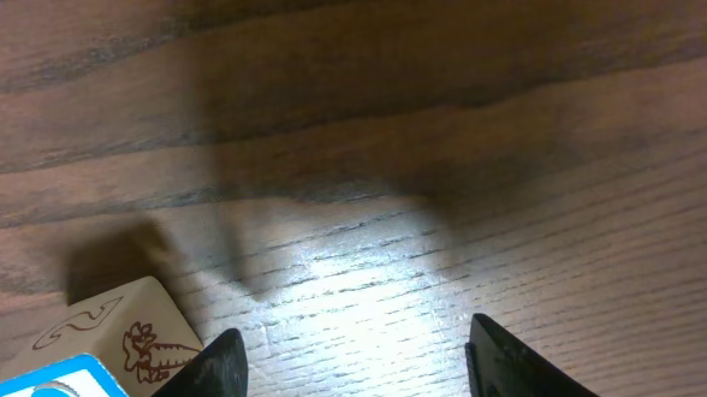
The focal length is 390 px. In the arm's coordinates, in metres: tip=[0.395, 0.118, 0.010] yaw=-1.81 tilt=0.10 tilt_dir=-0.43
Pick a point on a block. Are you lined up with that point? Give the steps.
Block: at (94, 365)
Going straight down, the gripper lands at: (344, 314)
Error right in the picture ≈ -0.051 m
Error up in the picture ≈ 0.008 m (measured parallel to the ground, though from here the point appears below the landing spot)
Picture right, in the arm's axes = (cos(yaw), sin(yaw)) = (cos(-1.81), sin(-1.81)) = (-0.237, -0.972)
Picture up, in the arm's axes = (-sin(yaw), cos(yaw)) = (0.972, -0.237)
Move = error right * picture right + error up * picture up = -0.051 * (-0.237, -0.972) + 0.008 * (0.972, -0.237) = (0.020, 0.048) m
Goal = tip + move = (0.395, 0.118) + (0.020, 0.048) = (0.415, 0.166) m
Length of the move = sqrt(0.020^2 + 0.048^2) = 0.052 m
Lined up (within 0.02 m)? 0.052 >= 0.02, so no
